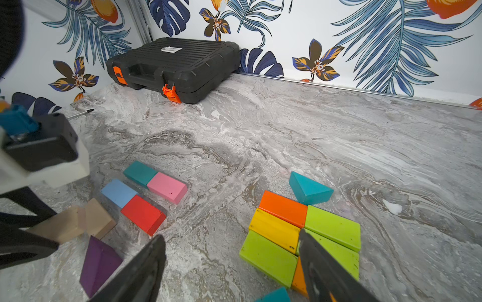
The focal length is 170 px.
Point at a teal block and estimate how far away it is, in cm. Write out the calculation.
Location: (312, 193)
Opposite edges: (302, 203), (313, 180)
Size in pixels = √((313 - 302)² + (203 - 180)²) = 25 px
Physical size ≈ 3.4 cm
Distance = focal length · physical size / size in pixels = 170 · 3.4 / 25 = 23.1 cm
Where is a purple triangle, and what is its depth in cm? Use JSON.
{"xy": [103, 261], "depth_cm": 19.2}
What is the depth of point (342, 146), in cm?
31.8
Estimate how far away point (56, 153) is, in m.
0.133
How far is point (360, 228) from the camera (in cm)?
21.9
